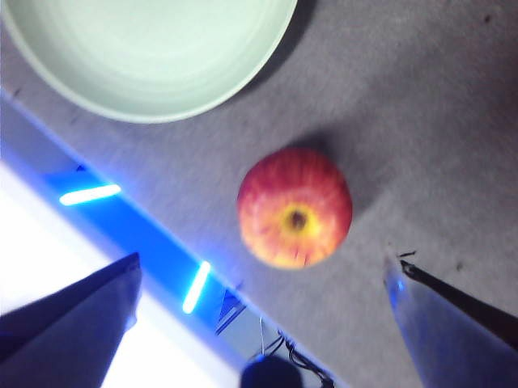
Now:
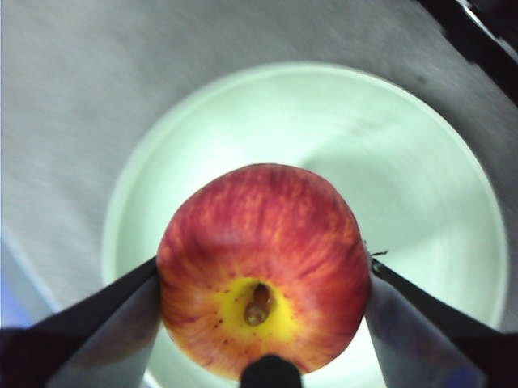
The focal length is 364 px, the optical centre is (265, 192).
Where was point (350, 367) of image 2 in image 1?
[213, 57]
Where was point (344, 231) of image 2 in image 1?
moved
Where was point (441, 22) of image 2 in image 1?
out of view
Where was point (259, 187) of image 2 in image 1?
moved
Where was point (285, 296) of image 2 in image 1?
moved
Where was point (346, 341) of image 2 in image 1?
moved
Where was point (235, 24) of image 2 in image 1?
out of view
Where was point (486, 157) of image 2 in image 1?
out of view
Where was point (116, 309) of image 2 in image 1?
on the gripper
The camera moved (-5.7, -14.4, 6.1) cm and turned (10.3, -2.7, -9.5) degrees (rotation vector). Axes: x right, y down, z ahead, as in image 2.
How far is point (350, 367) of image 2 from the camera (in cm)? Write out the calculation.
Match in image 1: (213, 57)
Lens distortion: small
Corrected for the turn = (213, 57) rotated by (-10.3, 2.7, 9.5) degrees = (249, 123)
Disparity in y = 123 - 367 = -244 px
Pixels from centre = 123 - 192 = -69 px
Depth = (focal length · move down - pixels from centre · move ahead) / disparity = (364 · (-14.4) - (-69) · 6.1) / (-244) = (-5241.6 - (-420.9)) / (-244) = -4820.7 / (-244) = 19.8 cm
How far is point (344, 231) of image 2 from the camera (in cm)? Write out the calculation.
Match in image 1: it moved, so can't triangulate
Depth ≈ 10.2 cm
